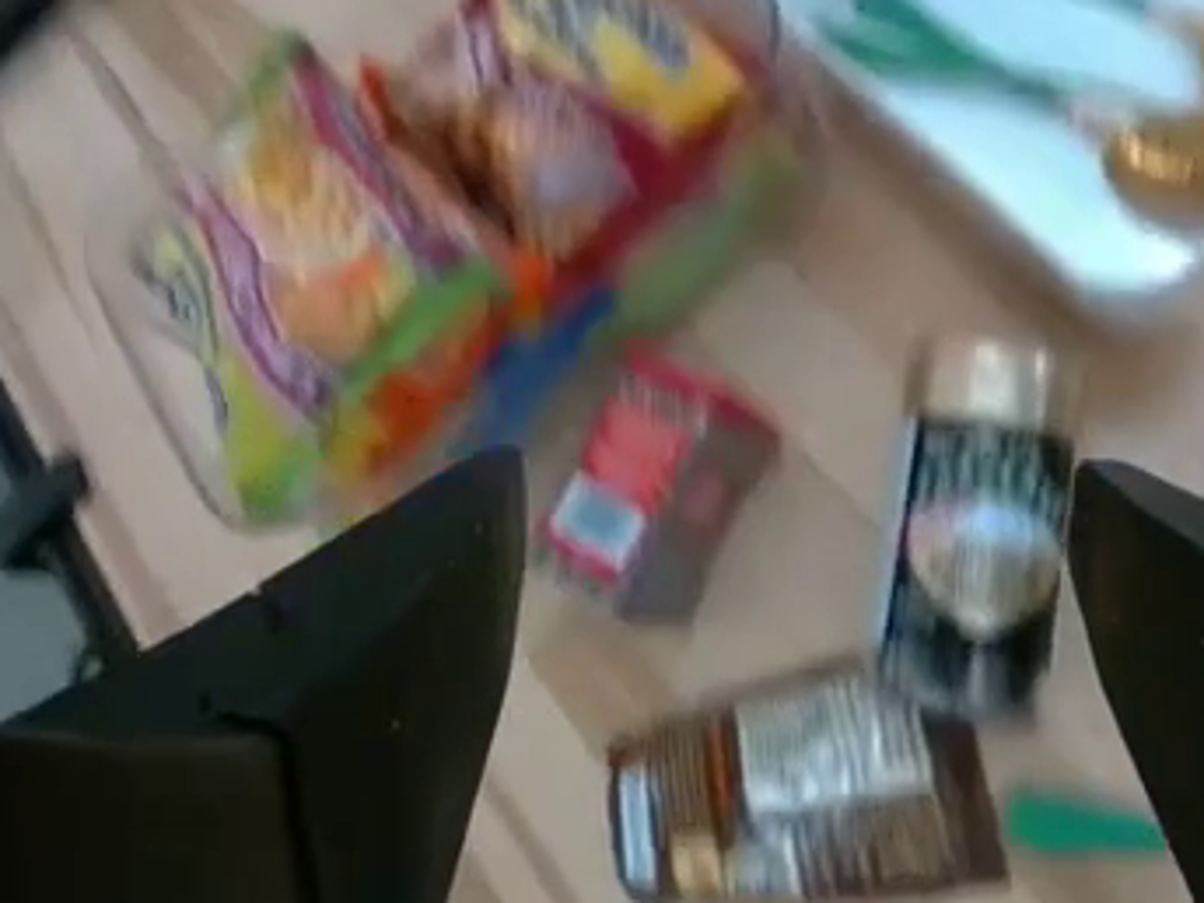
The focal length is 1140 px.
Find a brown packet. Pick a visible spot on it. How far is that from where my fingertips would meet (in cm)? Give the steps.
Where the fingertips would meet: at (808, 503), depth ≈ 10.9 cm
Brown packet: at (803, 796), depth ≈ 37.8 cm
Ahead = object depth - fingertip depth = 37.8 - 10.9 = 26.9 cm
Right of the fingertips ≈ 2.5 cm
Down from the fingertips ≈ 14.4 cm
Distance = sqrt(ahead^2 + right^2 + down^2) = sqrt(26.9^2 + 2.5^2 + 14.4^2) = 30.6 cm
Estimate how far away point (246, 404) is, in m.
0.38
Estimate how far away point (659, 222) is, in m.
0.41
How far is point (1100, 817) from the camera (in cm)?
35.5
